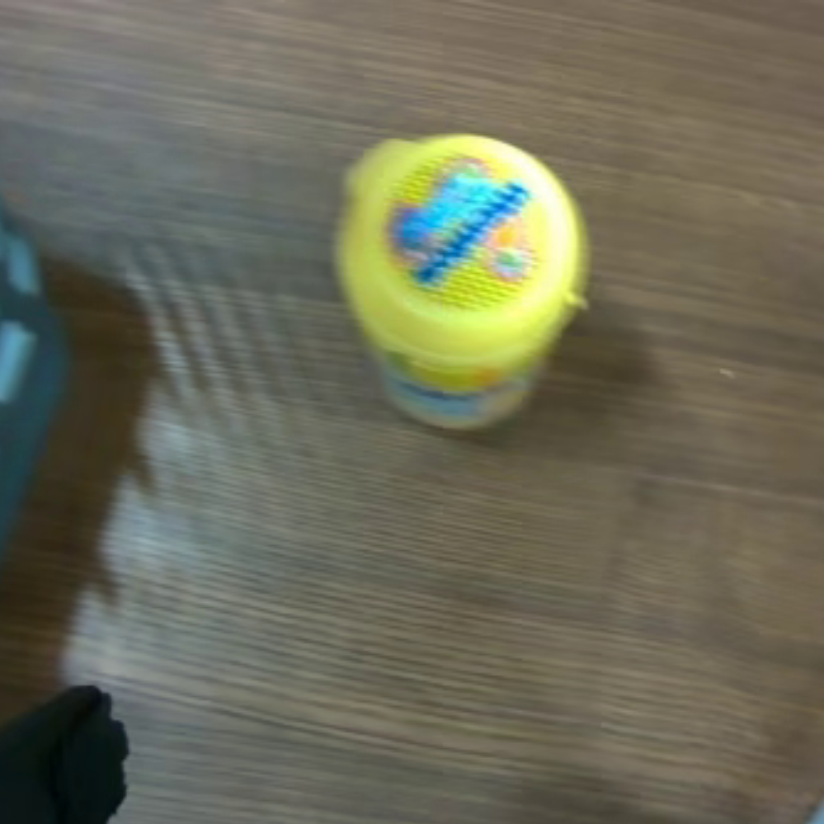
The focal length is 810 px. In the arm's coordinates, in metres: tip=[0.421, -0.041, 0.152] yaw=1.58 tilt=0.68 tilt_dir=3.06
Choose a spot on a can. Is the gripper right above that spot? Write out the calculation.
Can: at (459, 246)
Where the gripper would land: (481, 668)
Error right in the image ≈ -0.009 m
Error up in the image ≈ 0.095 m
Image right, in the arm's axes = (cos(yaw), sin(yaw)) = (cos(1.58), sin(1.58)) = (-0.009, 1.000)
Image up, in the arm's axes = (-sin(yaw), cos(yaw)) = (-1.000, -0.009)
Move = error right × image right + error up × image up = -0.009 × (-0.009, 1.000) + 0.095 × (-1.000, -0.009) = (-0.095, -0.010) m
Goal = tip + move = (0.421, -0.041) + (-0.095, -0.010) = (0.326, -0.051) m
Length of the move = √((-0.095)² + (-0.010)²) = 0.096 m
Lined up (within 0.02 m)? 0.096 ≥ 0.02, so no
